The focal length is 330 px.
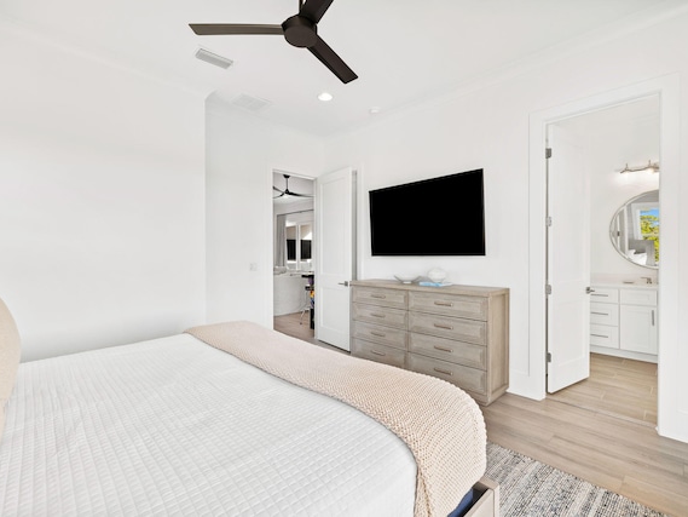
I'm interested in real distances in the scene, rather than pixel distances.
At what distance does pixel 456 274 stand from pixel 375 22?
219cm

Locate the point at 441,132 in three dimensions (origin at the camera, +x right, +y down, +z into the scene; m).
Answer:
(0.99, -1.26, 3.26)

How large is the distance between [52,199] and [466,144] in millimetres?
3361

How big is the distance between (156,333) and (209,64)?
226 centimetres

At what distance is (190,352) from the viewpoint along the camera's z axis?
5.93 feet

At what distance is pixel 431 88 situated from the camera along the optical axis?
309cm

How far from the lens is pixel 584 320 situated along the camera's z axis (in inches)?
119

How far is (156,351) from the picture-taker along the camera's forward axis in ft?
6.05

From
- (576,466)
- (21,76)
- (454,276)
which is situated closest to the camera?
(576,466)

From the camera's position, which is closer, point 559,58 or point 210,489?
point 210,489

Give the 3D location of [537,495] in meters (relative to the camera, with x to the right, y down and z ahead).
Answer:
(0.96, 1.17, 1.60)

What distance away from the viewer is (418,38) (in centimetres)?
234

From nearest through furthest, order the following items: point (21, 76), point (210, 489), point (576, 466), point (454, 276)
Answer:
point (210, 489)
point (576, 466)
point (21, 76)
point (454, 276)

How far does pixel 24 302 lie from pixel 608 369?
16.6ft

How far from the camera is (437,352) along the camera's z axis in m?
2.81

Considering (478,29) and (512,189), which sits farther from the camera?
(512,189)

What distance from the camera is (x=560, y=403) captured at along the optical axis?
2576mm

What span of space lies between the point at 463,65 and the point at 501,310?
6.78 ft

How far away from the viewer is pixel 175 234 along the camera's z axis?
2.85m

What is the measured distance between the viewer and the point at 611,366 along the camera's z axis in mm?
3423

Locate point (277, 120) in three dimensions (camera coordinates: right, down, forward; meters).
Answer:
(-0.77, -1.61, 3.81)

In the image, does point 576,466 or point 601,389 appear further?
point 601,389

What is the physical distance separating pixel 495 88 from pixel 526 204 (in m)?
1.08
